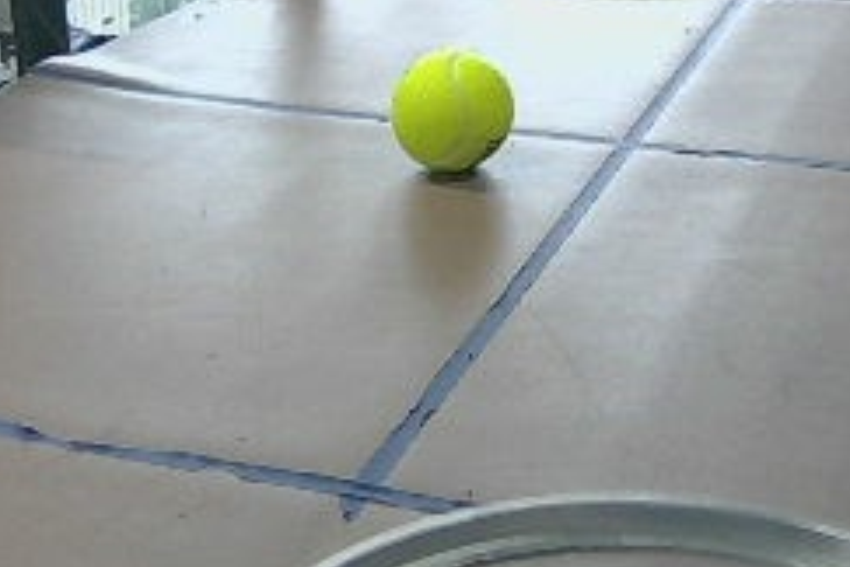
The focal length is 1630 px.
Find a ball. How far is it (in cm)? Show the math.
Location: (452, 96)
Edge pixels: (408, 153), (494, 66)
Size in pixels = sqrt((494 - 408)**2 + (153 - 66)**2) = 122 px
Physical size ~ 6.7 cm
Depth = focal length * physical size / size in pixels = 1630 * 6.7 / 122 = 89.5 cm
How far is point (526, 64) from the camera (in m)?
1.11
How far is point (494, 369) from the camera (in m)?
0.68
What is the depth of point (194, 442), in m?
0.62
